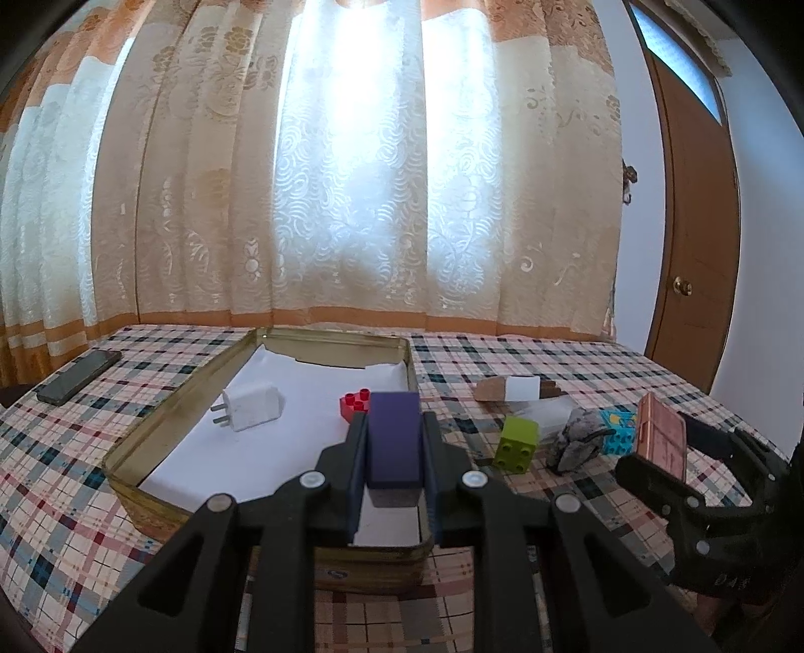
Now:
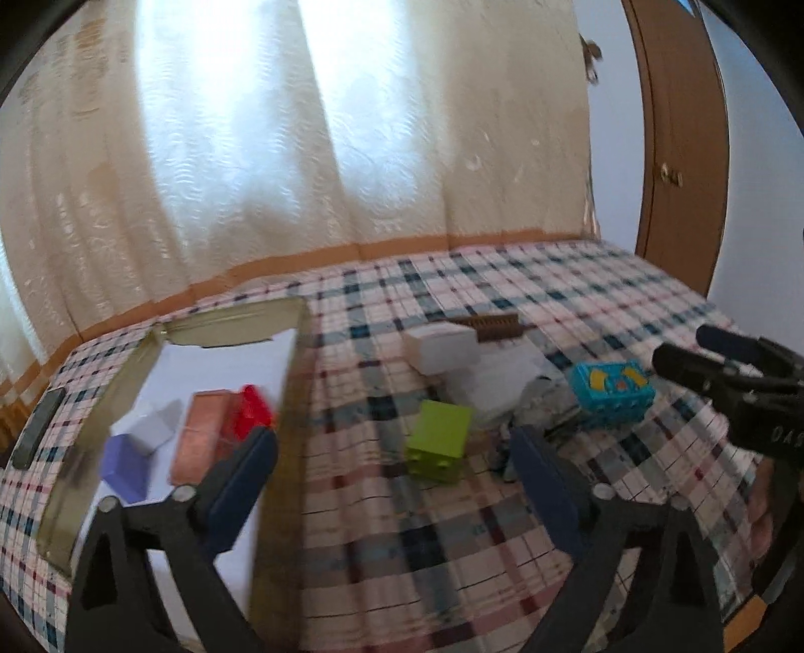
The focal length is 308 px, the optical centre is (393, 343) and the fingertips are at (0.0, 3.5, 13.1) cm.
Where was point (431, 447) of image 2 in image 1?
[517, 439]
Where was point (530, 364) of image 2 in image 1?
[570, 405]
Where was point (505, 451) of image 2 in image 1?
[560, 450]
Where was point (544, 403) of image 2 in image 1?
[586, 418]
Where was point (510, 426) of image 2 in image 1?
[564, 432]
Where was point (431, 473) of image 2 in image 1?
[514, 459]
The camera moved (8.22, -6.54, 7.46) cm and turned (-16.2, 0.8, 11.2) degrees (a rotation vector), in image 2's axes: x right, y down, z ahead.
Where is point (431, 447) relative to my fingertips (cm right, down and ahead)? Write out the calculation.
In image 1: (517, 439)
Lens distortion: small
Without the rotation = (517, 439) rotated by (16.2, -0.8, -11.2) degrees = (515, 325)
Disparity in y = 325 − 447 = -122 px
Pixels from centre = 325 − 343 = -18 px
Depth = (focal length × move down − pixels from centre × move ahead) / disparity = (308 × (-6.54) − (-18) × 7.46) / (-122) = (-2014.32 − (-134.28)) / (-122) = -1880.04 / (-122) = 15.4 cm
Right of the camera ≈ 2.0 cm
Down from the camera ≈ 5.4 cm
Offset = (right, down, depth) − fingertips = (2.0, 5.4, 15.4) − (0.0, 3.5, 13.1) = (2.0, 1.9, 2.3) cm
Would closing now pinch that exact spot? no
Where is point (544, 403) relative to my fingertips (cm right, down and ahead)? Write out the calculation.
In image 1: (586, 418)
Lens distortion: large, but it mostly cancels out here
Without the rotation = (586, 418) rotated by (16.2, -0.8, -11.2) degrees = (580, 292)
Disparity in y = 292 − 403 = -111 px
Pixels from centre = 292 − 343 = -51 px
Depth = (focal length × move down − pixels from centre × move ahead) / disparity = (308 × (-6.54) − (-51) × 7.46) / (-111) = (-2014.32 − (-380.46)) / (-111) = -1633.86 / (-111) = 14.7 cm
Right of the camera ≈ 8.0 cm
Down from the camera ≈ 3.1 cm
Offset = (right, down, depth) − fingertips = (8.0, 3.1, 14.7) − (0.0, 3.5, 13.1) = (8.0, -0.4, 1.6) cm
Would closing now pinch that exact spot? no
